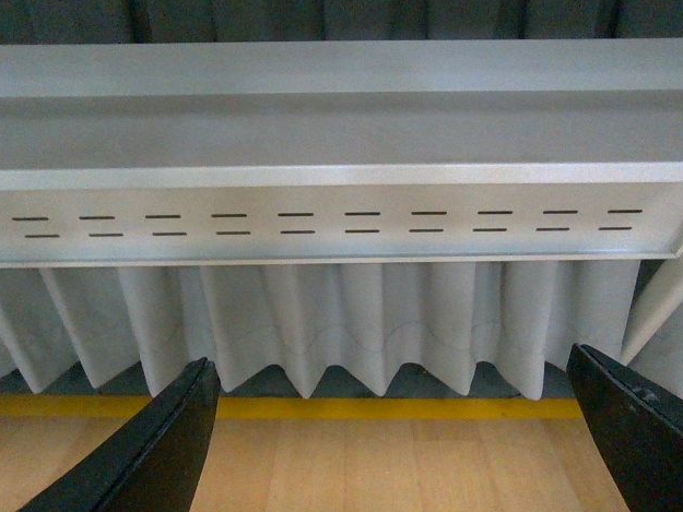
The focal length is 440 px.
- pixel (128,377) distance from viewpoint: 81.2 cm.
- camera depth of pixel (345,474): 69.3 cm.
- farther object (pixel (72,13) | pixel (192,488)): Pixel (72,13).
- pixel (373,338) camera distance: 76.2 cm.
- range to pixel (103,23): 56.3 cm.
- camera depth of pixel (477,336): 81.1 cm.
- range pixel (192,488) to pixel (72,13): 70.2 cm.
